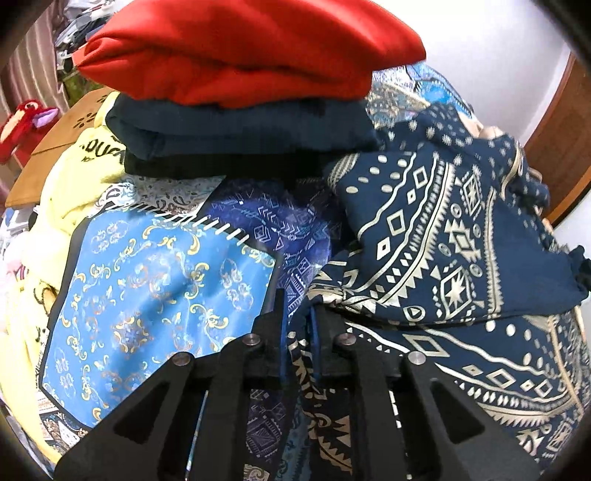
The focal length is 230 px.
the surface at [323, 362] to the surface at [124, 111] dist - 18.7 cm.
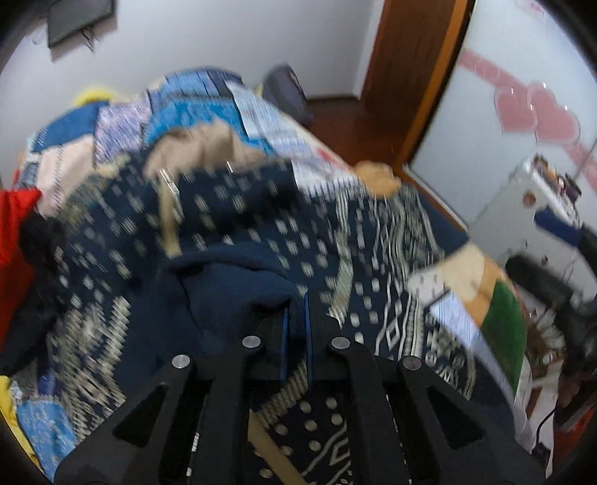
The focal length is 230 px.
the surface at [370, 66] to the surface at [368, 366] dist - 219.4 cm.
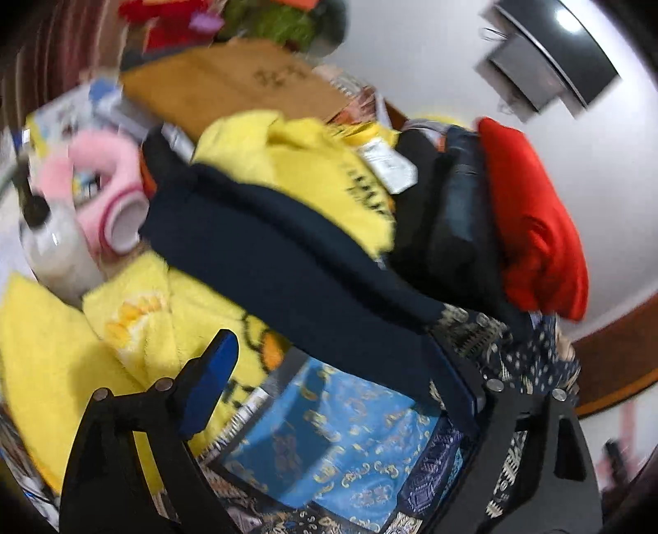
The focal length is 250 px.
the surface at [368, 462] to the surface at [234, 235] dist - 21.8 cm.
